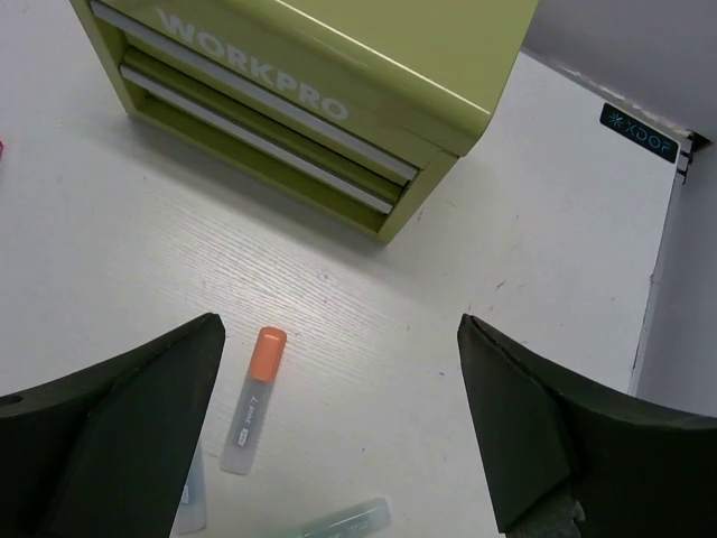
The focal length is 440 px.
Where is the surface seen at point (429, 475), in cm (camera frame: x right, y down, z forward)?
(6.2, 17.6, 38.4)

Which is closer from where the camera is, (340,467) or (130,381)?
(130,381)

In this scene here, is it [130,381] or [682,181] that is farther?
[682,181]

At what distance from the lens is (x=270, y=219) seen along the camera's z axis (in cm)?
41.4

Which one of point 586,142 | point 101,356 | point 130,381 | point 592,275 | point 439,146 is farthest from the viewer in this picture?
point 586,142

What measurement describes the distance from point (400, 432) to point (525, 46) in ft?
1.622

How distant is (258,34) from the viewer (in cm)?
24.2

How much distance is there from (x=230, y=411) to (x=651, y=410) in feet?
1.128

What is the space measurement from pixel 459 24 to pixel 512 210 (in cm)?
25.7

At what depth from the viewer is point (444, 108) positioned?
237mm

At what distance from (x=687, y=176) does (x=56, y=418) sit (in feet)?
2.225

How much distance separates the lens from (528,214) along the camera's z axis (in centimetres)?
47.1

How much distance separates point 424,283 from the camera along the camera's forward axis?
429mm

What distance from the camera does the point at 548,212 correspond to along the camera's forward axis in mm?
477

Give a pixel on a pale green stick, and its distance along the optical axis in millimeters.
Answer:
[341,521], 361 millimeters

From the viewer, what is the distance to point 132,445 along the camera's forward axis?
0.297 feet

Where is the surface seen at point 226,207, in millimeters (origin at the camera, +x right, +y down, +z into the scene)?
(-123, -63, 409)

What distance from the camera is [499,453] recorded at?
11.0cm

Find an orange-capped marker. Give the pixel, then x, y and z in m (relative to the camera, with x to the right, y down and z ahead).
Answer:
[254, 397], at (-0.088, 0.103, 0.372)
